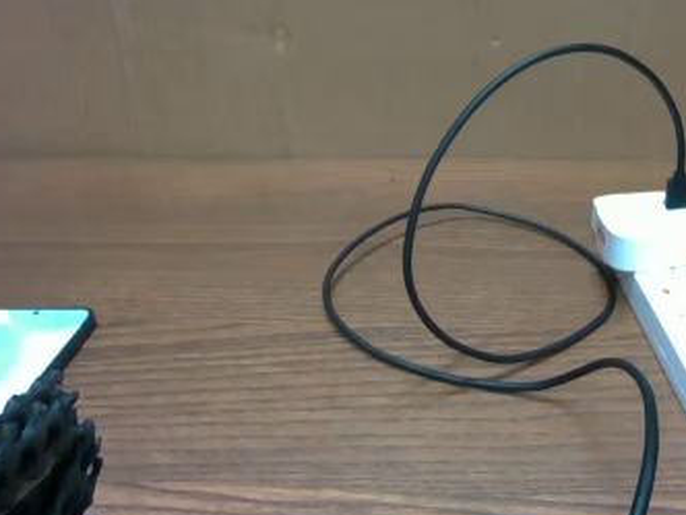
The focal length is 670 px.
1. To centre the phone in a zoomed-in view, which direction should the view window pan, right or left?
left
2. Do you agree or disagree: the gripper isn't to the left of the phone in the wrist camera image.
agree
